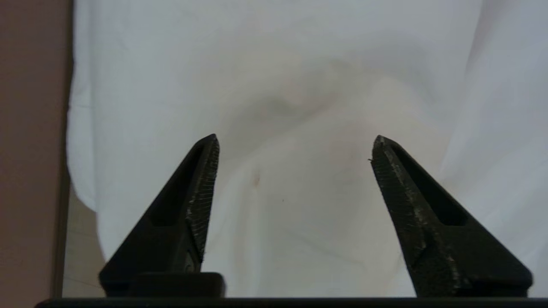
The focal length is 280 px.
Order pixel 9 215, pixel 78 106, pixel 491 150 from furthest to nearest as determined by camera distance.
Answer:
pixel 9 215 → pixel 78 106 → pixel 491 150

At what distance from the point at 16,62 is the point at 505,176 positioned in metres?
1.238

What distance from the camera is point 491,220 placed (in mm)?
194

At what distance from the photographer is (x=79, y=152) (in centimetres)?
33.1

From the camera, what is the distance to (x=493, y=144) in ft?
0.611

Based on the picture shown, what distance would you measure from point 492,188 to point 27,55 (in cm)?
124.6

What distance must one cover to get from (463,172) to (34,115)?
4.012ft

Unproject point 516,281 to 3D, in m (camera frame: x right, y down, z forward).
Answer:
(0.053, 0.028, 0.060)

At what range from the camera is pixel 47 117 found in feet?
3.195

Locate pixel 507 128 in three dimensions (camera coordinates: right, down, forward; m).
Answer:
(0.156, -0.018, 0.183)

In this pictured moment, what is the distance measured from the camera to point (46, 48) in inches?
37.15

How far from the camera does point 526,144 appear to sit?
18.0 cm

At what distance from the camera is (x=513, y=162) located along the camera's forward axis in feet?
0.603

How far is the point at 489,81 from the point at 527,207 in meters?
0.090

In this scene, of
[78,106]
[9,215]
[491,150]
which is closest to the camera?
[491,150]

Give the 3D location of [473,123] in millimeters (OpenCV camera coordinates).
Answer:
(137, -22, 189)

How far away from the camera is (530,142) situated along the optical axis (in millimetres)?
179

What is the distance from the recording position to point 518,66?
178 millimetres

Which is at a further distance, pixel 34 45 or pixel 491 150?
pixel 34 45

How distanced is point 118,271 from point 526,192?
23.9cm

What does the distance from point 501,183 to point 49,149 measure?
1270 millimetres

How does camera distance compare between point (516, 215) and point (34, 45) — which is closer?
point (516, 215)
